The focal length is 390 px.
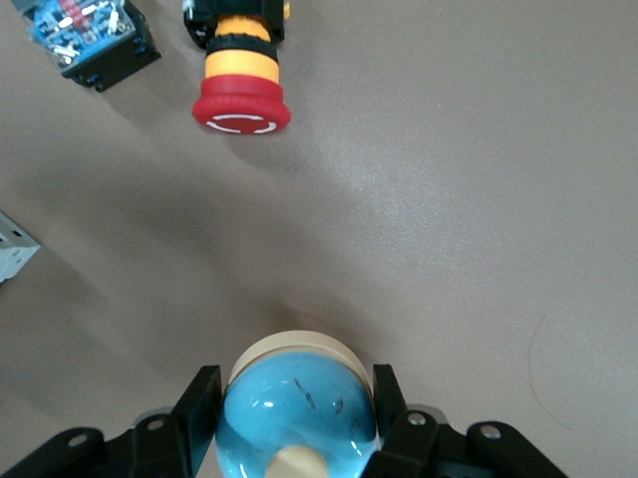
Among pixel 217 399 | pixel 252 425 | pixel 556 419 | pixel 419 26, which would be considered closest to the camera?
pixel 252 425

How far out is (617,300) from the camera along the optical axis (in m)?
0.191

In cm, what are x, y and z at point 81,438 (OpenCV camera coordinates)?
(-6.4, 5.3, 10.2)

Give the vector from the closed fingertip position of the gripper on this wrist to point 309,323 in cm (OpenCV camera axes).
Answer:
(0.5, -2.0, 2.0)

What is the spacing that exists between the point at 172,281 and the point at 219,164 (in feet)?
0.190

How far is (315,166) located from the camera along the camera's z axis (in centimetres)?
17.5

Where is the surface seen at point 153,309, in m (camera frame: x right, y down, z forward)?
(-0.079, 0.032, 0.179)

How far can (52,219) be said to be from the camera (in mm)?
172

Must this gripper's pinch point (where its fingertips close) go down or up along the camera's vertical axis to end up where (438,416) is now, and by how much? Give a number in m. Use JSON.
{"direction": "down", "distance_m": 0.025}

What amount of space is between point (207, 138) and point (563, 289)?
0.185 metres

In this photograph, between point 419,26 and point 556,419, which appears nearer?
point 419,26

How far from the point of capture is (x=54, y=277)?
0.574ft

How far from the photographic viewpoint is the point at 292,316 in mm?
183

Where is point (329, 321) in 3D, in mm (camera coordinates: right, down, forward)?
(4, 39, 185)

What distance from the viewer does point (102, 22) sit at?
137mm

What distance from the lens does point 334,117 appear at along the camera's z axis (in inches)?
6.81

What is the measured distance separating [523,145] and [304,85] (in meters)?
0.105

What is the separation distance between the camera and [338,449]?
126 mm

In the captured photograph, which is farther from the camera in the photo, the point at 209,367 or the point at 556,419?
the point at 556,419

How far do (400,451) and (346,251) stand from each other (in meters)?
0.099

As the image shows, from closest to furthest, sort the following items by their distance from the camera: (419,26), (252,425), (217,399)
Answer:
(252,425), (217,399), (419,26)

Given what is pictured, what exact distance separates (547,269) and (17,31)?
0.261m

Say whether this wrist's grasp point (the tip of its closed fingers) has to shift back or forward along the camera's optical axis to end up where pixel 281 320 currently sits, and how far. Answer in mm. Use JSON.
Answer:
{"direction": "forward", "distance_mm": 19}

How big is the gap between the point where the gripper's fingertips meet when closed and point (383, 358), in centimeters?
4.8

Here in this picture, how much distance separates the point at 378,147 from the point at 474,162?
0.046m

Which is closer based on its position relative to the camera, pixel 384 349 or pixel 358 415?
pixel 358 415

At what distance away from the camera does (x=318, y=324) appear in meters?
0.185
